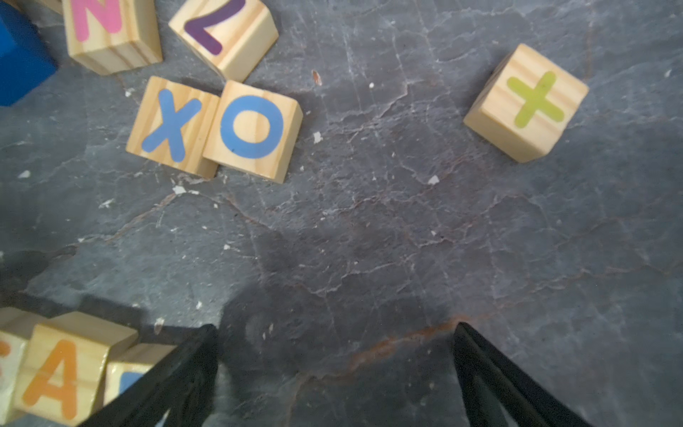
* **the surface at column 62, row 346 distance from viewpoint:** 8.6 cm
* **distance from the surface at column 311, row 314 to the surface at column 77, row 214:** 11.2 cm
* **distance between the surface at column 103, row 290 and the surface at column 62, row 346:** 2.2 cm
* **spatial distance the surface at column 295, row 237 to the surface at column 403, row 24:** 10.1 cm
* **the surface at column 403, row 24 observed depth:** 10.8 cm
